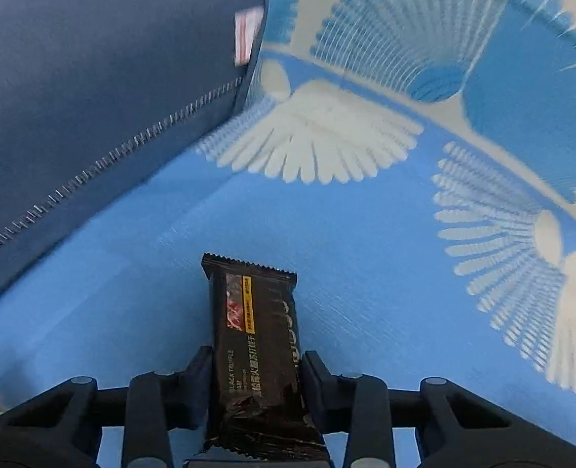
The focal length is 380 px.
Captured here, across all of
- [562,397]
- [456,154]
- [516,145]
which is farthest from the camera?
[456,154]

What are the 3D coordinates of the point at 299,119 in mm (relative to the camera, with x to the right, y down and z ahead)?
(12, -107, 342)

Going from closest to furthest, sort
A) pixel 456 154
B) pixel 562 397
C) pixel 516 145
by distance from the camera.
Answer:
pixel 562 397, pixel 516 145, pixel 456 154

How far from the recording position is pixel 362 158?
319mm

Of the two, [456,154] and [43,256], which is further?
[456,154]

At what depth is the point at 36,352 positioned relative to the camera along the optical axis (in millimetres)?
183

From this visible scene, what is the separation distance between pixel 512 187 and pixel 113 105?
323 mm

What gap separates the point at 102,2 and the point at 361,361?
0.284m

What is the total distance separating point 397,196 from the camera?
29.7cm

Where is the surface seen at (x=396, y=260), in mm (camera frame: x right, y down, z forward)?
(77, 17, 258)

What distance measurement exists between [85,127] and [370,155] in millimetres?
227

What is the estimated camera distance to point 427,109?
0.311 m

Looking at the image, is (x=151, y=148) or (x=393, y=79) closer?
(x=151, y=148)

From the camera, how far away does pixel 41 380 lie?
172mm

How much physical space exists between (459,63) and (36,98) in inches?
12.29

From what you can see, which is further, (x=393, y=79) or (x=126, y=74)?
(x=393, y=79)

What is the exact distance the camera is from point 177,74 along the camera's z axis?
267 millimetres

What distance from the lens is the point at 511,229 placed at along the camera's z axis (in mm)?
281

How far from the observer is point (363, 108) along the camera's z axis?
338 mm

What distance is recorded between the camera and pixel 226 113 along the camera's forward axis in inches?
13.61

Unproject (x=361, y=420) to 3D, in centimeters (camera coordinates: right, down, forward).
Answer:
(1.6, 3.9, 7.1)

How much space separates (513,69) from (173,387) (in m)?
0.322

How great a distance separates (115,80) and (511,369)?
0.327 m
